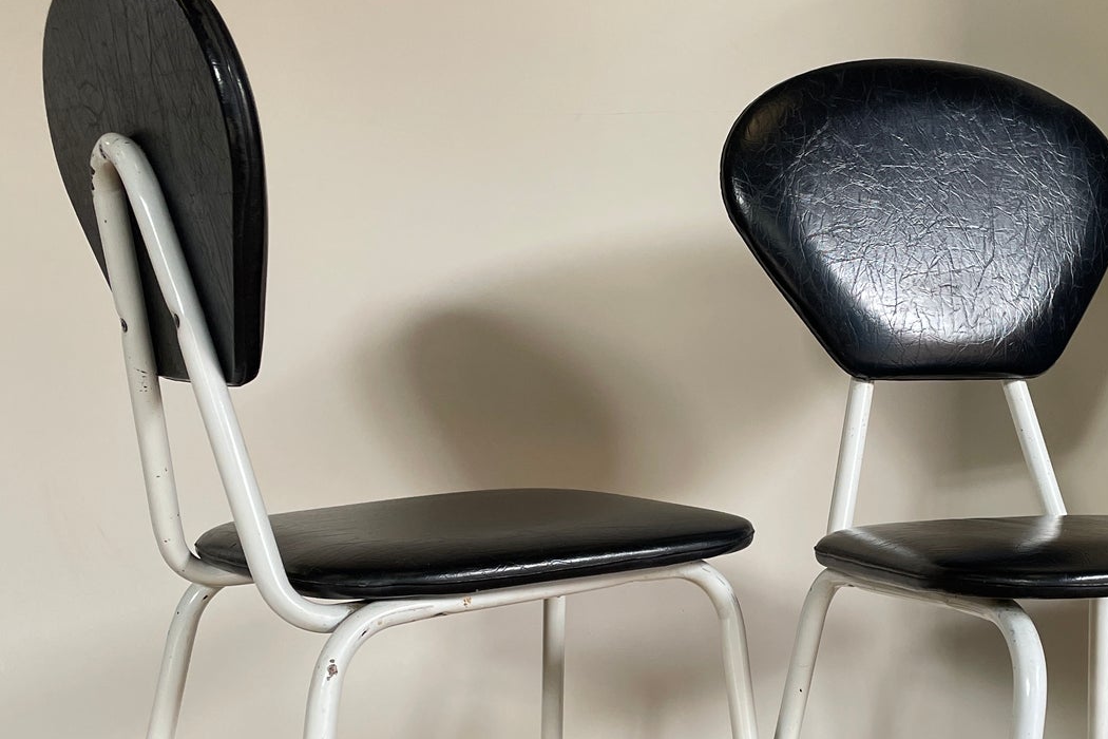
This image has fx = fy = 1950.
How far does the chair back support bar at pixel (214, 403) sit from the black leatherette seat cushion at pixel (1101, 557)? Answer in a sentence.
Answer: Between the black leatherette seat cushion at pixel (1101, 557) and the chair back support bar at pixel (214, 403), the distance is 0.523 m.
